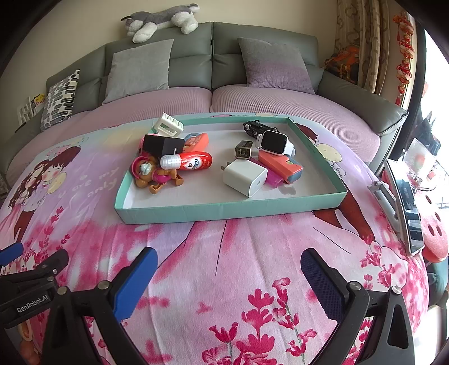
Q1. What distance is there between the white cap at (171, 162) and the white charger cube at (245, 176)?
A. 15.4cm
B. 9.4cm
A1. B

Q2. Depth estimate for the small metallic cube at (242, 150), please.
A. 47.9cm
B. 10.1cm
C. 104.5cm
D. 22.0cm
A2. D

Q3. With the gripper opened to 1cm, will the black box fit between the fingers?
A. Yes
B. No
A3. B

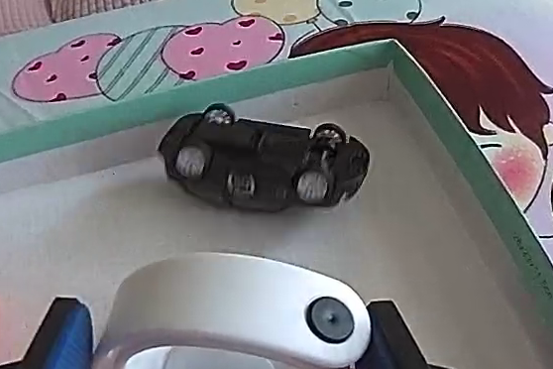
Q4. What distance is there between the black button at (329, 319) and the black toy car at (263, 162)?
A. 11.3cm
B. 21.9cm
A4. A

Q5. Depth estimate for the black toy car, please.
A. 21.3cm
B. 15.1cm
A5. A

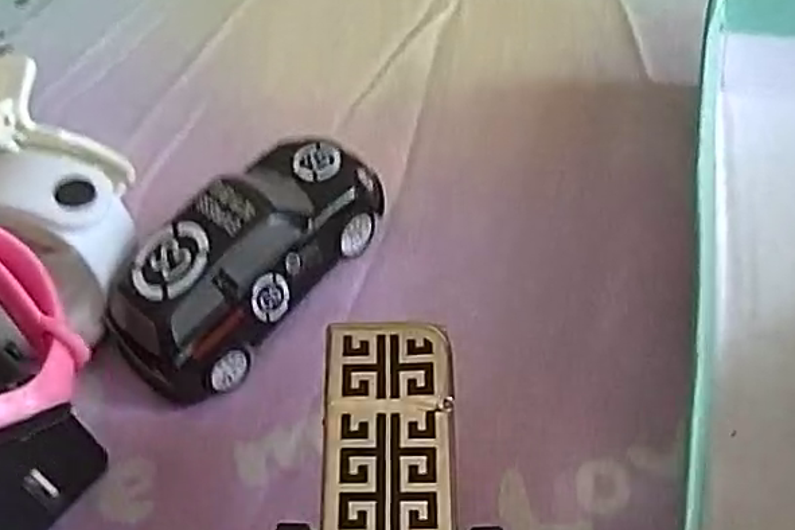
Q6. Depth estimate for the black toy car, please.
A. 68.9cm
B. 34.9cm
C. 17.6cm
A6. C

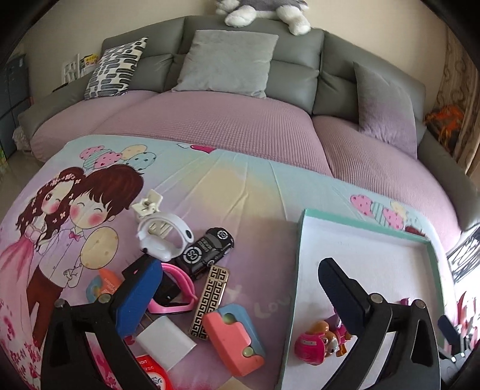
Q7. Depth estimate for the gold patterned lighter, please.
A. 10.3cm
B. 6.6cm
C. 16.2cm
A7. C

